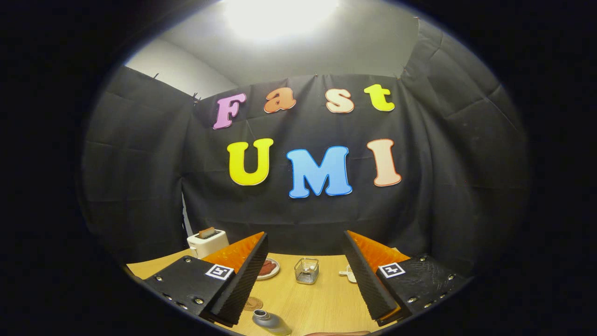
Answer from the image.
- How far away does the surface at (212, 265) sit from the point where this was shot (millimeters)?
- 68 millimeters
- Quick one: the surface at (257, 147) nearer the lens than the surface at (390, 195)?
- No
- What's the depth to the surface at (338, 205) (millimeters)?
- 758 millimeters
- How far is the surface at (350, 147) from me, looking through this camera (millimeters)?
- 792 millimeters
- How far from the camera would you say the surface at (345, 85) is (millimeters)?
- 868 millimeters
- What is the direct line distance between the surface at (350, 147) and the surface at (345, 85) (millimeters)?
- 549 millimeters
